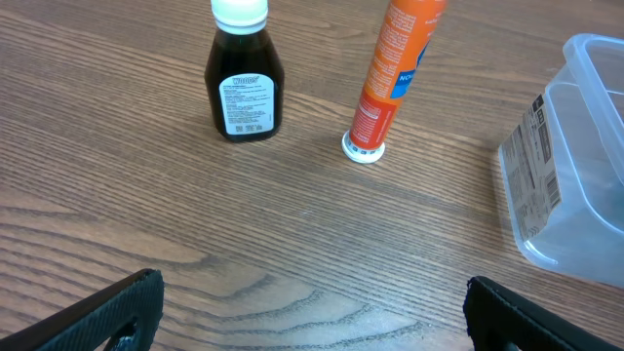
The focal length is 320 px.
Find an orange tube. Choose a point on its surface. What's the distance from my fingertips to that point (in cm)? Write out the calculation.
Where the fingertips would meet: pixel (310, 288), depth ≈ 9.5 cm
Orange tube: pixel (412, 15), depth ≈ 15.3 cm
Ahead = object depth - fingertip depth = 15.3 - 9.5 = 5.8 cm
Right of the fingertips ≈ 4.9 cm
Down from the fingertips ≈ -11.2 cm
Total distance = √(ahead² + right² + down²) = √(5.8² + 4.9² + (-11.2)²) = 13.5 cm
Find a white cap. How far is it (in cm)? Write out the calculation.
Position in the image: (241, 15)
Edge pixels: (215, 17), (266, 17)
Size in pixels = 266 - 215 = 51 px
Physical size ≈ 2.7 cm
Distance from the camera = focal length × physical size / size in pixels = 320 × 2.7 / 51 = 16.9 cm
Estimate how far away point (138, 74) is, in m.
0.275
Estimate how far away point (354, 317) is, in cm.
18.5
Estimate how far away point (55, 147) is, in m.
0.225
